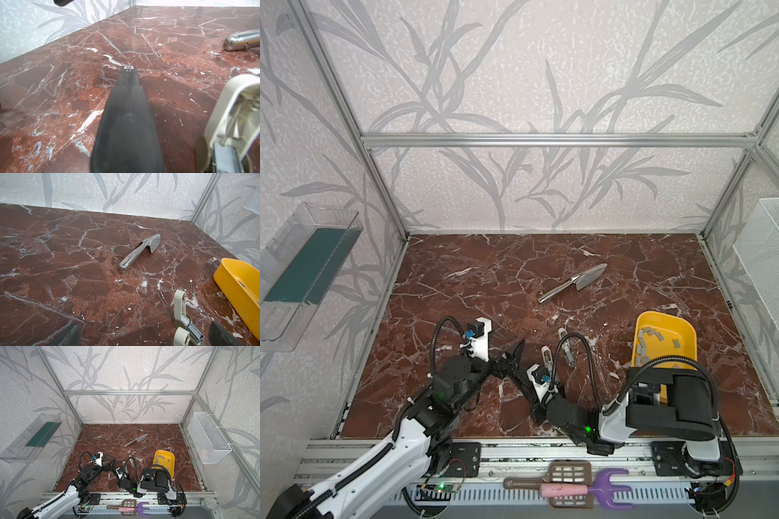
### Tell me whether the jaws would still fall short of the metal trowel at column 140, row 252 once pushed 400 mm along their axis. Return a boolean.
false

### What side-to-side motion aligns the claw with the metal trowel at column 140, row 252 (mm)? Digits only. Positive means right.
-7

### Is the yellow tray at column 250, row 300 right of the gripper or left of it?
right

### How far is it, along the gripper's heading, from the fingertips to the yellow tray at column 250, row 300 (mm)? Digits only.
173

